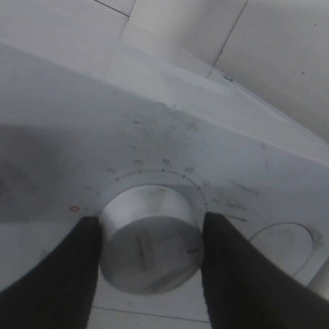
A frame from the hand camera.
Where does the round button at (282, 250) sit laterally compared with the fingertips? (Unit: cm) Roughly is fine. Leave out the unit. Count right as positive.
6
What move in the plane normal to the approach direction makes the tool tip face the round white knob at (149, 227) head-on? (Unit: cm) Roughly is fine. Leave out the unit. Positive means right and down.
0, -1
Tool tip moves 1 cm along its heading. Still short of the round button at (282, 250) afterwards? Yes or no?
Yes.
